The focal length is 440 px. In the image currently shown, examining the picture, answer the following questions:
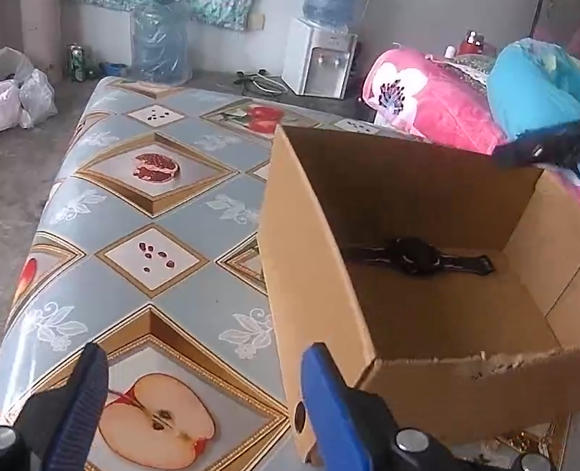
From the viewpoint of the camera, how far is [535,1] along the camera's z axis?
2.11 meters

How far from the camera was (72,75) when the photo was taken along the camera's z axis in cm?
177.1

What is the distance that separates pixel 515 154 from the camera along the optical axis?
249mm

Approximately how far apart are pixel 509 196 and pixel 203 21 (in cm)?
190.4

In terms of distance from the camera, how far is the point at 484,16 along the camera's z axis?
2.15 meters

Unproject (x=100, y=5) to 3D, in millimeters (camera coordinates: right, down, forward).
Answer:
(-836, -1100, 1731)

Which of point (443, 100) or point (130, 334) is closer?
point (130, 334)

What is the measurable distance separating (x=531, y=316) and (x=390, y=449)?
394 millimetres

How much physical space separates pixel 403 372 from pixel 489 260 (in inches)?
12.03

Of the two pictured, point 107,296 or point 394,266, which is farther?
point 394,266

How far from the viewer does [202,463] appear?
226 millimetres

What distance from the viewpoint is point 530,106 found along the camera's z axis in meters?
0.60

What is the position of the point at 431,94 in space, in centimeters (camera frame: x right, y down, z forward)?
(30.0, -28.5, 84.6)

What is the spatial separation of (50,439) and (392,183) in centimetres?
35.7

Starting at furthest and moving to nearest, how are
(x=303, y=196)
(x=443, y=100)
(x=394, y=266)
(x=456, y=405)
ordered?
(x=443, y=100), (x=394, y=266), (x=303, y=196), (x=456, y=405)

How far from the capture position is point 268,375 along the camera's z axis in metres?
0.29

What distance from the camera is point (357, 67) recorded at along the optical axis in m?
2.26

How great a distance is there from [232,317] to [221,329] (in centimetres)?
1.5

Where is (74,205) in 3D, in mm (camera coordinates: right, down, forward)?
(-201, -29, 379)

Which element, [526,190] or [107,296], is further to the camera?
[526,190]

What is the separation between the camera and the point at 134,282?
0.32m

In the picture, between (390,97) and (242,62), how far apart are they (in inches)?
55.03

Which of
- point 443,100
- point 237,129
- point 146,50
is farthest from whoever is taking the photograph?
point 146,50
